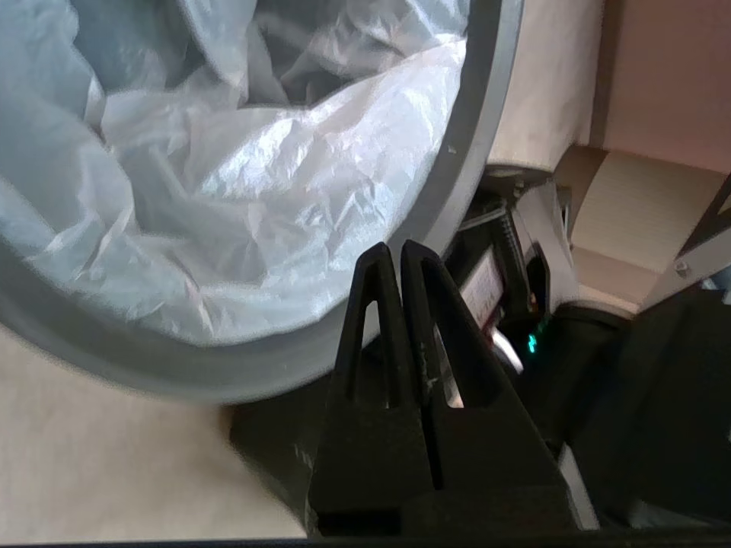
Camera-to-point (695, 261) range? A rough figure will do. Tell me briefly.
402 millimeters or so.
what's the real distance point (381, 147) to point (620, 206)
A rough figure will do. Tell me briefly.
1143 millimeters or so.
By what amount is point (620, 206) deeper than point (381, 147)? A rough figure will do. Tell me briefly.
968 millimeters more distance.
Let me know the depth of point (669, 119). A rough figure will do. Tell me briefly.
It's roughly 1204 millimeters from the lens.
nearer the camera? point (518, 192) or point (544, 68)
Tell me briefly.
That would be point (518, 192).
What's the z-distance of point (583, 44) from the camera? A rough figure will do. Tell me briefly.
Somewhere near 1137 millimeters.
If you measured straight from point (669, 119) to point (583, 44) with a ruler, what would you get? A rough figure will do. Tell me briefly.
That's roughly 288 millimeters.
